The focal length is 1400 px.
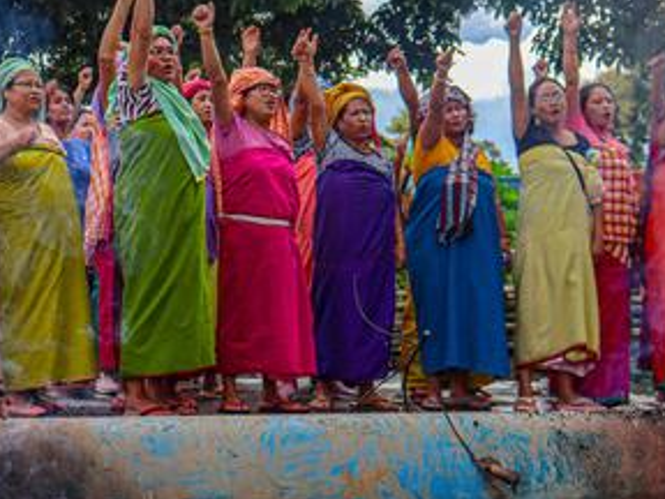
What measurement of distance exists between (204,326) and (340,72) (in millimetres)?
8794

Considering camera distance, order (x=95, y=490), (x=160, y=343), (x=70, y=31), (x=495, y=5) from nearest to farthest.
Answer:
(x=95, y=490) → (x=160, y=343) → (x=495, y=5) → (x=70, y=31)

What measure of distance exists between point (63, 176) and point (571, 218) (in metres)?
2.84

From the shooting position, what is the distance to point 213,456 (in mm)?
4849

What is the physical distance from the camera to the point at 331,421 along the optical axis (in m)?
5.15

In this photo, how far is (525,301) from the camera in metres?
7.89

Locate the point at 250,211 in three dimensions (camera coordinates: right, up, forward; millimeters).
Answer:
(-428, 199, 7325)

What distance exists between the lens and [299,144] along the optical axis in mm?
8966

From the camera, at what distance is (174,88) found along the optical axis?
23.3 feet

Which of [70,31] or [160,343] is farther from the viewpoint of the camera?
[70,31]

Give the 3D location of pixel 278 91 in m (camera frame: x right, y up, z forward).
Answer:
(-0.30, 0.87, 7.69)

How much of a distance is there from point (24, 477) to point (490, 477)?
173cm

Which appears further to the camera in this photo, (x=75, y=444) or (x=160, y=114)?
(x=160, y=114)

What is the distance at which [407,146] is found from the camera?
870 cm

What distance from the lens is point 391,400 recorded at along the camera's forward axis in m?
7.90

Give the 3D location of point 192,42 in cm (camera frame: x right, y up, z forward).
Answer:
(-142, 211, 1420)

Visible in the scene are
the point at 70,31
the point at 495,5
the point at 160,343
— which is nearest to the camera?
the point at 160,343

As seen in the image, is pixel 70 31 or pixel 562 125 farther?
pixel 70 31

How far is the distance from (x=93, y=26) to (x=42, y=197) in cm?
663

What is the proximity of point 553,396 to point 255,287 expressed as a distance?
206 cm

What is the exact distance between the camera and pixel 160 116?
22.7 feet

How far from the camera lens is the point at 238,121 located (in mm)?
7501

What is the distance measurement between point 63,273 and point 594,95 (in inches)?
135
